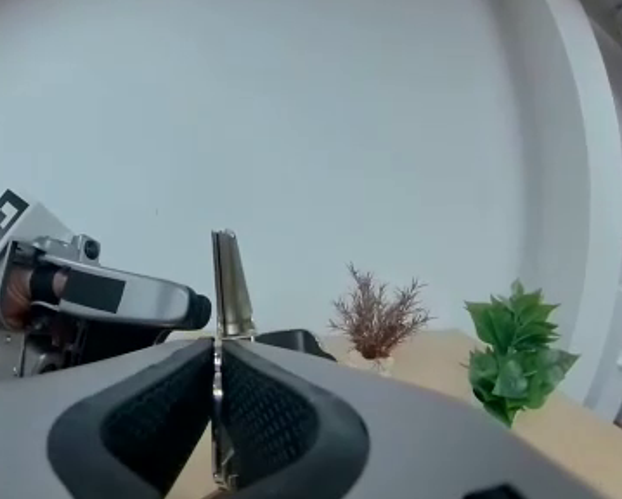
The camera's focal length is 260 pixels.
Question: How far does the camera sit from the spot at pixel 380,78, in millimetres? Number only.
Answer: 836

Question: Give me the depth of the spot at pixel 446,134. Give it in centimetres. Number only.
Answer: 92.7

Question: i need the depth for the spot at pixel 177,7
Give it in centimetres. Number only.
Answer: 60.9

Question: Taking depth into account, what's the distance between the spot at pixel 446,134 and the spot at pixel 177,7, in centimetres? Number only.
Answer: 108.9

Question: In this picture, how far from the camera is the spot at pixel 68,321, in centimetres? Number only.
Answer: 12.2

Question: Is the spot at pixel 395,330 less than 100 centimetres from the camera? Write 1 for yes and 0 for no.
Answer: 1

